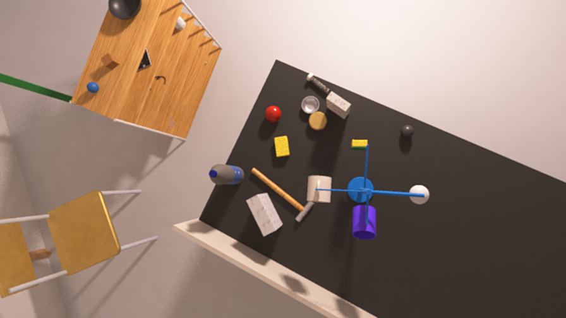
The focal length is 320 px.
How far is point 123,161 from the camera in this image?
2527 mm

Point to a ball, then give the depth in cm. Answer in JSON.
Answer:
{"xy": [407, 131], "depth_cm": 142.6}

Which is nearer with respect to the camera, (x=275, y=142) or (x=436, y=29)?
(x=275, y=142)

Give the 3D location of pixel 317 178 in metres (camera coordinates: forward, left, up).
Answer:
(1.194, -0.129, -0.074)

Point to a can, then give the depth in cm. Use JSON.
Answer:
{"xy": [318, 120], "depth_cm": 151.3}

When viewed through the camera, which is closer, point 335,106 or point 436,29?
point 335,106

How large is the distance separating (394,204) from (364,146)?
1.193ft

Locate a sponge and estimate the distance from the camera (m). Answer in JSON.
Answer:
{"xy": [359, 144], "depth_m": 1.293}

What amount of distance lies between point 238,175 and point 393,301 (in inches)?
35.73

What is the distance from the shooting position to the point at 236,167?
59.95 inches

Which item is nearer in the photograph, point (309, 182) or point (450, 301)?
point (309, 182)

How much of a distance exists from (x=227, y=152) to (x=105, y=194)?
33.74 inches

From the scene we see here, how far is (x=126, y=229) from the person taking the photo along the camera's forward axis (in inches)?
97.75

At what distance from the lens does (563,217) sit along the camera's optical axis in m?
1.356

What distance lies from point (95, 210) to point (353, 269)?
162.4 cm

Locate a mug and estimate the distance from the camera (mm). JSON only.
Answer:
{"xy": [318, 184], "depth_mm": 1155}

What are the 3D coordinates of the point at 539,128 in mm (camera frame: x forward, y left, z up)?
(2079, -1665, 199)

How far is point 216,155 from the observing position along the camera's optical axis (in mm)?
2410

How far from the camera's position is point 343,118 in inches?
60.01

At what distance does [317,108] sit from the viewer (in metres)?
1.524

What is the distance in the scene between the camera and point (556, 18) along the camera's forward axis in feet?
6.920
